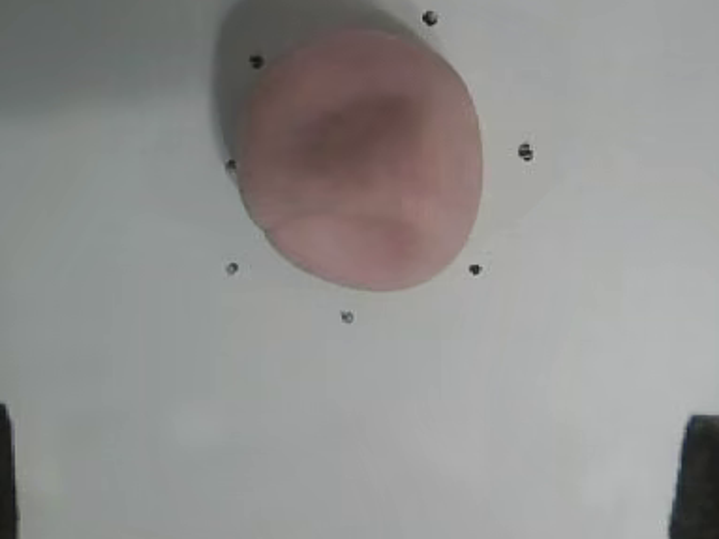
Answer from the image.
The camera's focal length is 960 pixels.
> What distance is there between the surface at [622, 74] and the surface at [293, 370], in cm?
11.8 centimetres
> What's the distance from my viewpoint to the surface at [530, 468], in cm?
27.0 centimetres
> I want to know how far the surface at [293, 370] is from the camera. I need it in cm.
26.4 centimetres
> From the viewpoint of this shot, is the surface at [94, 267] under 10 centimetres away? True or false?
False
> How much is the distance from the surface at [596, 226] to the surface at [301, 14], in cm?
9.6 centimetres
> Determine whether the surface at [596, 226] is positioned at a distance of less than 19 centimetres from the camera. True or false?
False
